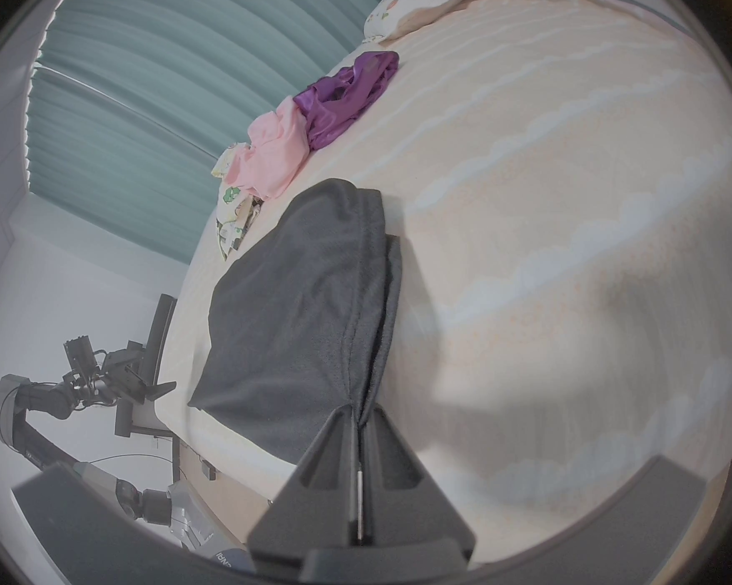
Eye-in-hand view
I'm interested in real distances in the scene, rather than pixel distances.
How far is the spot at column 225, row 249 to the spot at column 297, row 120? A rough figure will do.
30 cm
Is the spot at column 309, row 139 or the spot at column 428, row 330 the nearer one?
the spot at column 428, row 330
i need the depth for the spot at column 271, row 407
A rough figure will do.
13 cm
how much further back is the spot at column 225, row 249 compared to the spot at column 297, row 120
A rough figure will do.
13 cm
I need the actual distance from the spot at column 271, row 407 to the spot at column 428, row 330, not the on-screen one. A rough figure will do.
12 cm
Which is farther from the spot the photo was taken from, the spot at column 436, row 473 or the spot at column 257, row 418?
the spot at column 257, row 418
